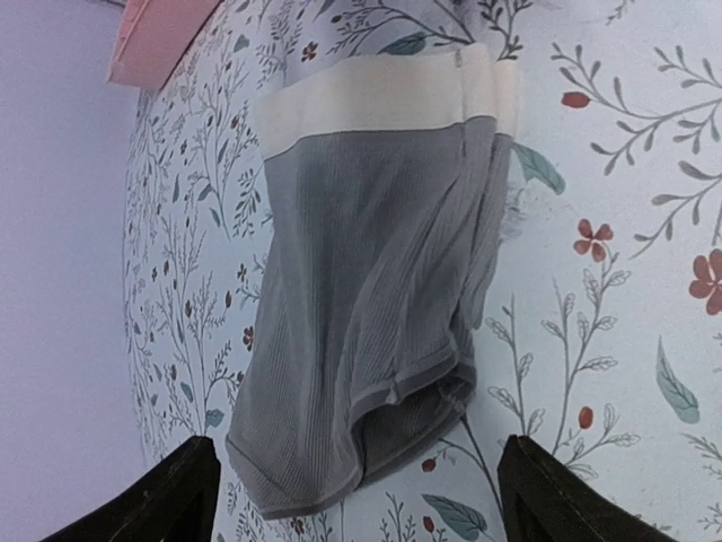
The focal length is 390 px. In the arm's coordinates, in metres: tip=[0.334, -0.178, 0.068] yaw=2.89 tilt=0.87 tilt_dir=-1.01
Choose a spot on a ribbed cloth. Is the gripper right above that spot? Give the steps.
Ribbed cloth: at (362, 373)
Spot straight below the gripper: (460, 412)
Error right in the image: about -0.026 m
Error up in the image: about 0.017 m
Image right, in the arm's axes = (cos(yaw), sin(yaw)) = (cos(2.89), sin(2.89)) = (-0.969, 0.249)
Image up, in the arm's axes = (-sin(yaw), cos(yaw)) = (-0.249, -0.969)
Move = error right * image right + error up * image up = -0.026 * (-0.969, 0.249) + 0.017 * (-0.249, -0.969) = (0.021, -0.023) m
New position = tip + move = (0.334, -0.178) + (0.021, -0.023) = (0.355, -0.201) m
Distance to move = sqrt(0.021^2 + (-0.023)^2) = 0.031 m
Lined up (within 0.02 m)? 0.031 >= 0.02, so no
